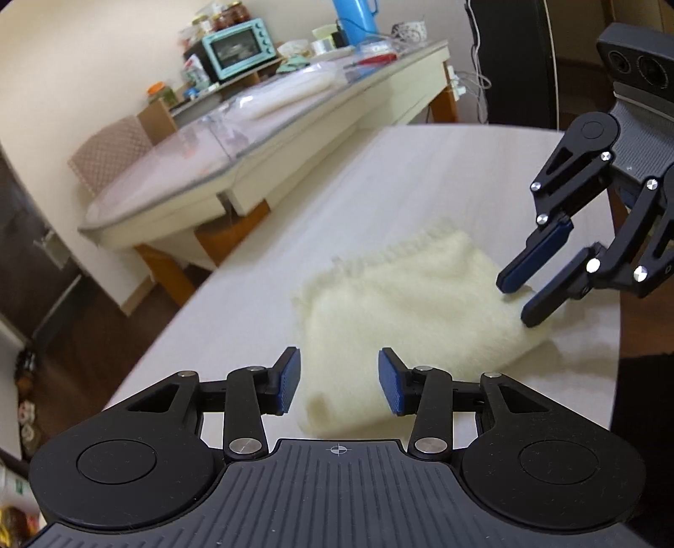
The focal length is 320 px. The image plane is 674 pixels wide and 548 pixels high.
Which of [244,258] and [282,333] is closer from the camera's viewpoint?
[282,333]

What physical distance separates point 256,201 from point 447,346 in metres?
0.287

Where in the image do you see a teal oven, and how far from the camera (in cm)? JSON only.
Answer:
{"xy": [238, 49], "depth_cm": 139.4}

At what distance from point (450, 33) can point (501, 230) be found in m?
1.112

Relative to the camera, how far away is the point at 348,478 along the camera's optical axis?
0.166 feet

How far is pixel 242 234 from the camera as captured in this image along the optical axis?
1.254 feet

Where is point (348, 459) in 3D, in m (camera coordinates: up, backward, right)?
(-0.036, -0.056, 0.002)

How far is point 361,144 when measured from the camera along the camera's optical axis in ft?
1.532

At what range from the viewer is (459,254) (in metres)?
0.220

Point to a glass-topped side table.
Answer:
(261, 139)

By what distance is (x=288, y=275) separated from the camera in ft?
0.986

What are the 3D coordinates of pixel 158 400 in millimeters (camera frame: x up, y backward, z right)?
(-37, -78, -54)

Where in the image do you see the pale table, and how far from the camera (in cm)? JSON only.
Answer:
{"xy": [379, 186], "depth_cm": 36.0}

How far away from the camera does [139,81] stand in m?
1.224

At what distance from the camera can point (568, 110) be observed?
167.1 centimetres

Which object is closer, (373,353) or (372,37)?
(373,353)

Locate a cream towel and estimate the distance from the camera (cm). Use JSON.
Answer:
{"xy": [405, 304], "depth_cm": 21.0}

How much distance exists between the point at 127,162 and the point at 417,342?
165.5 cm

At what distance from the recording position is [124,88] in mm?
1175

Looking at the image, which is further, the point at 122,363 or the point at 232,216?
the point at 122,363

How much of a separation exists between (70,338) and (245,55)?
2272mm
